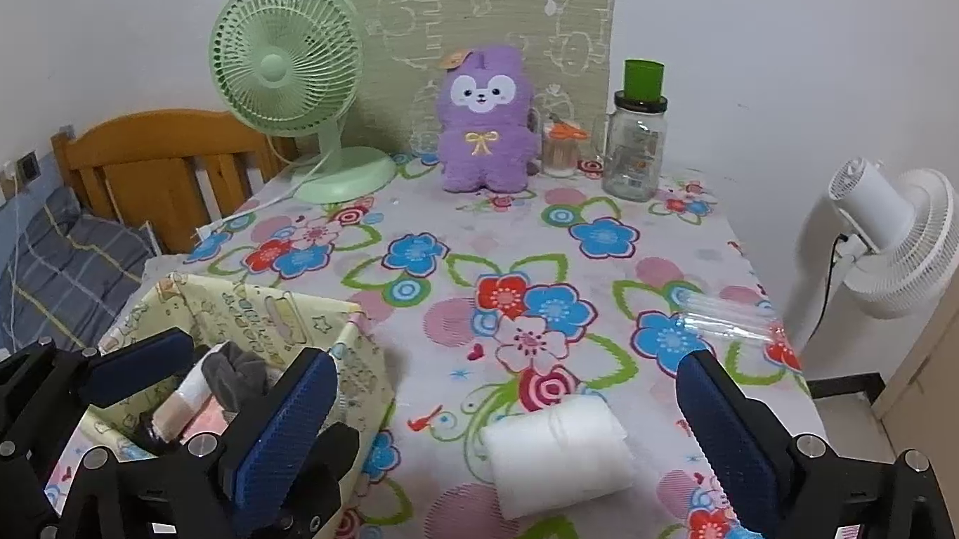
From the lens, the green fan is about 42 cm away.
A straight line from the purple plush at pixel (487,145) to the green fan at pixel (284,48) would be 29 cm long.
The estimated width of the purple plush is 12 cm.
